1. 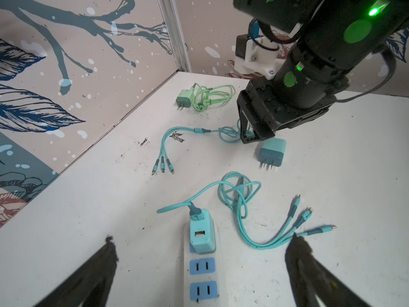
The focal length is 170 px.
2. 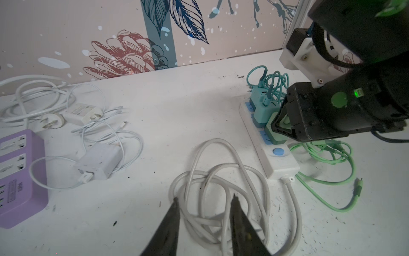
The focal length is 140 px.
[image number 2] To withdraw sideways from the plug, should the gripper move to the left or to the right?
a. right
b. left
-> a. right
